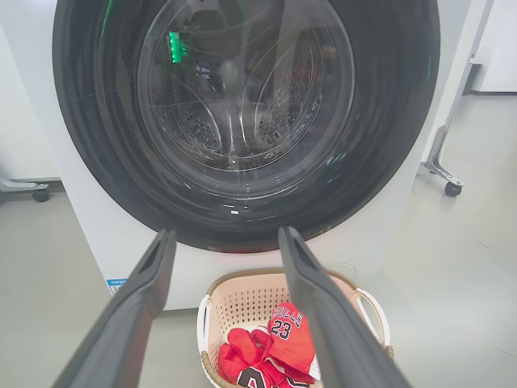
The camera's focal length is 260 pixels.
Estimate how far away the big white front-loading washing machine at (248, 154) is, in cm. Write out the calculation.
Actual span ≈ 56.4 cm
Edges: (54, 154), (421, 154)
Span in the image = 421 − 54 = 367 px
Distance from the camera = focal length × actual span / span in the image = 260 × 56.4 / 367 = 40.0 cm
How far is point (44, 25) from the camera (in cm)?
30.6
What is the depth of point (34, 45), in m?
0.318
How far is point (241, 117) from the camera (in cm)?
41.6
